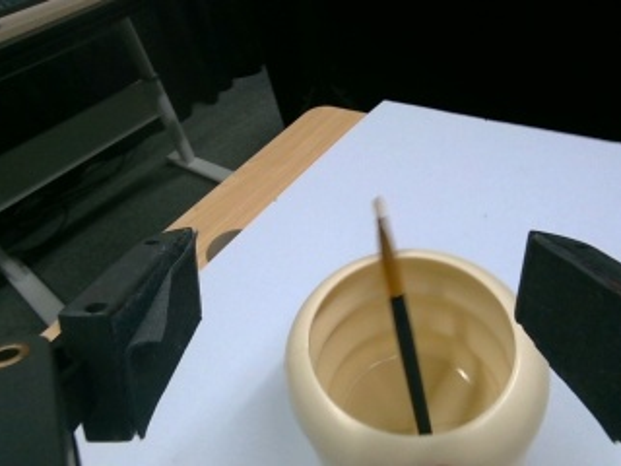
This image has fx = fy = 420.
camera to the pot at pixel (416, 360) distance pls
7 in
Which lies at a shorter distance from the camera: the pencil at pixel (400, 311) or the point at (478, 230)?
the pencil at pixel (400, 311)
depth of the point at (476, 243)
12 in
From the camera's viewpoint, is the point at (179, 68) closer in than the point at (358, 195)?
nope
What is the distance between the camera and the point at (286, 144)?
20 in
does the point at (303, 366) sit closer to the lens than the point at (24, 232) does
yep
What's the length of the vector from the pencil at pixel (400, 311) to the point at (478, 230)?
7 in
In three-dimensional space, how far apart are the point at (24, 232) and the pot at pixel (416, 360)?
74 in
